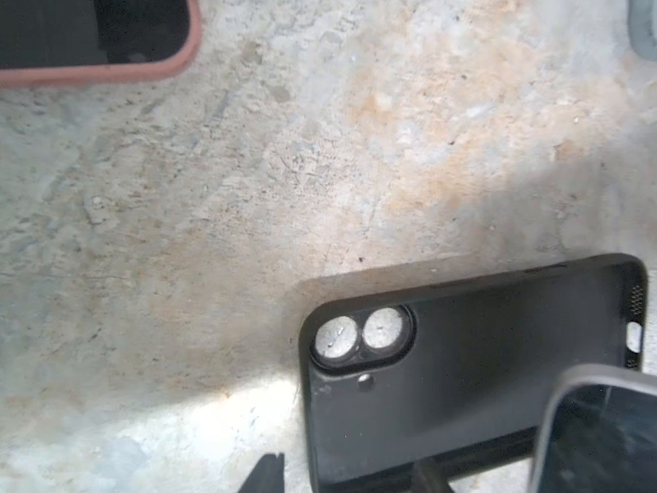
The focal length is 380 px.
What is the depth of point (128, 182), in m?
0.112
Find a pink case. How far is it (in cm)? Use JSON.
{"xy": [159, 69], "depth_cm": 10.2}
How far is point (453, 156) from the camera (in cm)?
13.9
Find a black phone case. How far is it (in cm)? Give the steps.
Location: (450, 401)
Edge pixels: (462, 281), (493, 465)
Apparent span = sqrt((493 - 462)**2 + (465 - 281)**2) = 187 px
Real span ~ 7.7 cm
Depth = focal length * real span / apparent span = 380 * 7.7 / 187 = 15.6 cm
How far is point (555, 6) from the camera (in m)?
0.141
